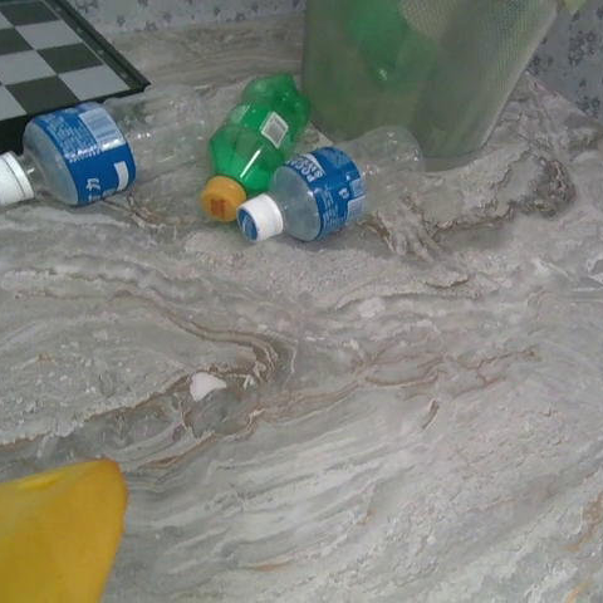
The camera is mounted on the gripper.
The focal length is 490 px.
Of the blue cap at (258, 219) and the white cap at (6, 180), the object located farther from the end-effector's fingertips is the white cap.
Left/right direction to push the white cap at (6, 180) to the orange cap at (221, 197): right.
